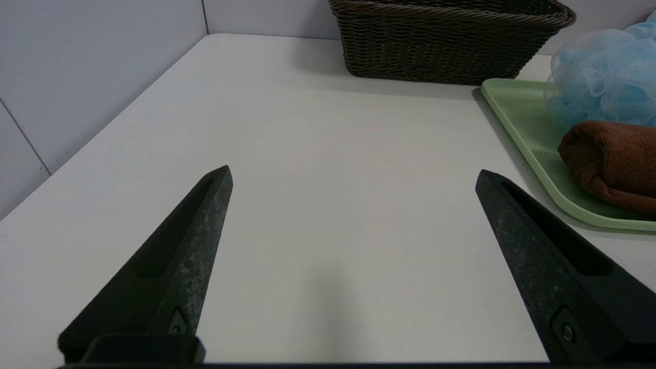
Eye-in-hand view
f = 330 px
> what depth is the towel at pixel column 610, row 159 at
24.4 centimetres
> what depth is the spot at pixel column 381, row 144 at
32.8 centimetres
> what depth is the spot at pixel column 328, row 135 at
33.8 centimetres
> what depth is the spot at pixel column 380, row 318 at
19.0 centimetres
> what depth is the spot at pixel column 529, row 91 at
43.4 centimetres
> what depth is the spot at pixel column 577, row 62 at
32.1 centimetres
